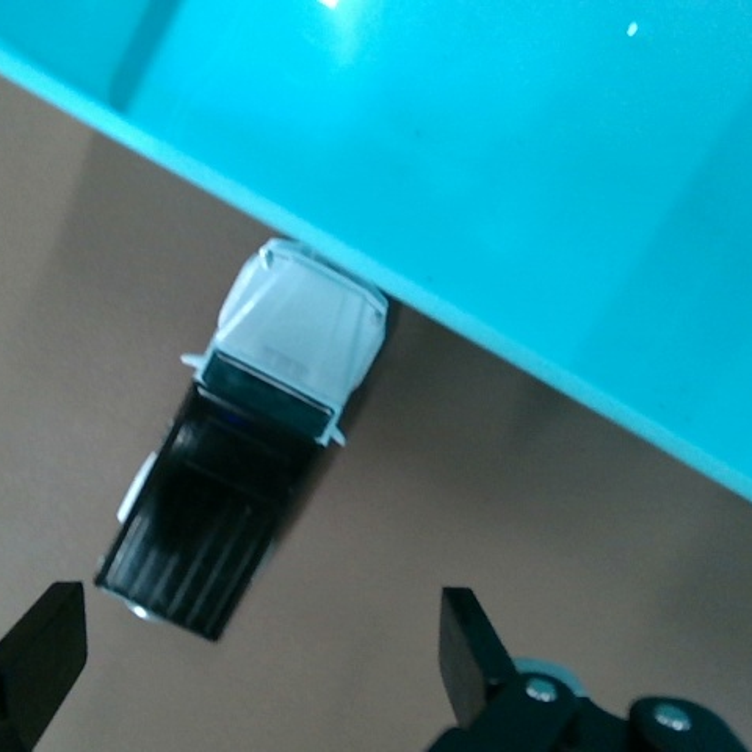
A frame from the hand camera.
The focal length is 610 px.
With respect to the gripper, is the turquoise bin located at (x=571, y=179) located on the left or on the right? right
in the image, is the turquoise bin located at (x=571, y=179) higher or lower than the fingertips higher
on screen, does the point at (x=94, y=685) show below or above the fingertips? below
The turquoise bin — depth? 8.4 in
